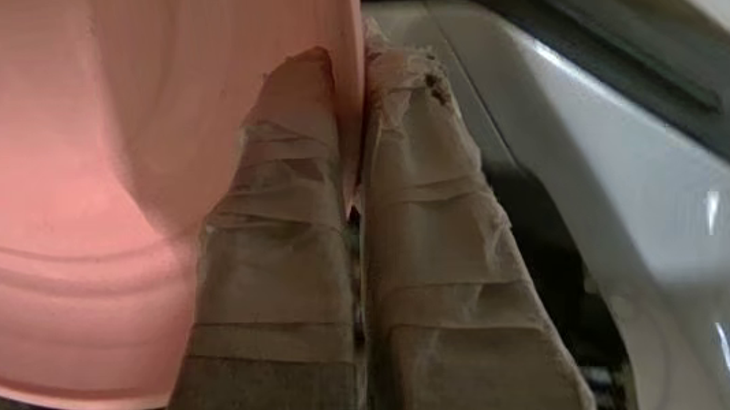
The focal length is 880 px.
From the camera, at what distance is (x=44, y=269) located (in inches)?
7.83

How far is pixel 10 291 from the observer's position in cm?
19.9

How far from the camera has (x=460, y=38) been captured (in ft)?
1.380

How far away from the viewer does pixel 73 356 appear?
0.190 meters

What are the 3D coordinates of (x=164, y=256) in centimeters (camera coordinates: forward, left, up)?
(18.9, 4.4, -1.1)

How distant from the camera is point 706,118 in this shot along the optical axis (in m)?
0.428

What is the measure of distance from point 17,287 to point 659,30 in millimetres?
346

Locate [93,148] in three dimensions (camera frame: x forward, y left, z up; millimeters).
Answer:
(188, 60, 12)

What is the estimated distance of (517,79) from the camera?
423mm

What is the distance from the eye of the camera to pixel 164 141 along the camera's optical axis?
17.7 centimetres

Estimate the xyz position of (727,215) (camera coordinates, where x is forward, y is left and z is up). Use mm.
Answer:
(438, -171, -4)

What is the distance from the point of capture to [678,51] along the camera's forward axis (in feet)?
1.436

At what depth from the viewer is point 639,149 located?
42.7 cm

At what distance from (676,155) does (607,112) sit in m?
0.038
